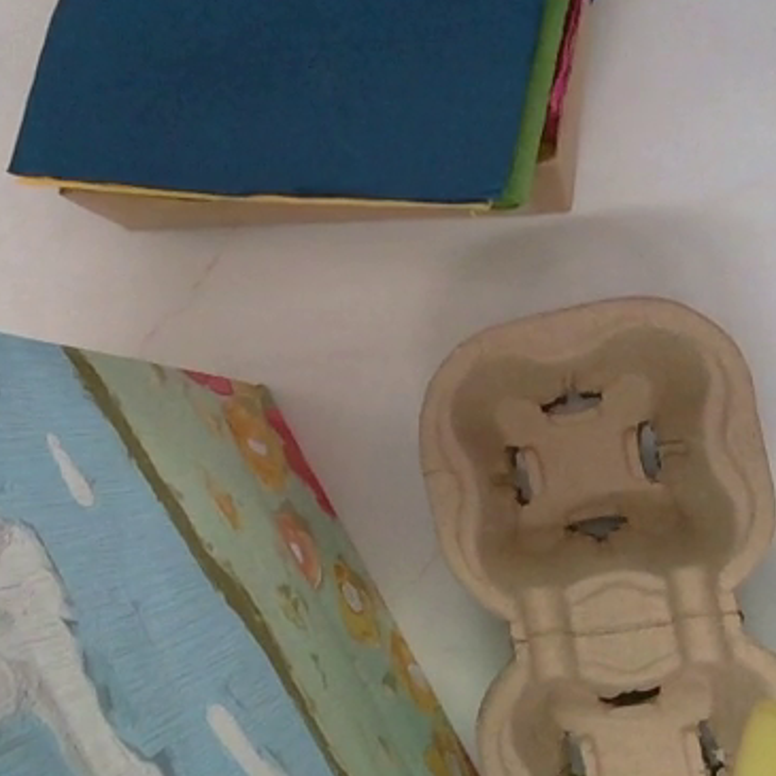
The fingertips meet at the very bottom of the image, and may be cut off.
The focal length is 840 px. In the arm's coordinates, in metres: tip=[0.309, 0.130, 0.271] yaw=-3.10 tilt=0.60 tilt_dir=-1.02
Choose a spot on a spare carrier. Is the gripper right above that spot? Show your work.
Spare carrier: pixel (604, 596)
Spot straight below the gripper: (511, 570)
Gap right in the image ≈ 0.031 m
Gap up in the image ≈ -0.007 m
Image right, in the arm's axes = (cos(yaw), sin(yaw)) = (cos(-3.10), sin(-3.10)) = (-0.999, -0.042)
Image up, in the arm's axes = (-sin(yaw), cos(yaw)) = (0.042, -0.999)
Move = gap right × image right + gap up × image up = 0.031 × (-0.999, -0.042) + (-0.007) × (0.042, -0.999) = (-0.031, 0.006) m
Goal = tip + move = (0.309, 0.130) + (-0.031, 0.006) = (0.278, 0.136) m
Distance to move = √((-0.031)² + 0.006²) = 0.032 m
Lined up (within 0.02 m)? 0.032 ≥ 0.02, so no
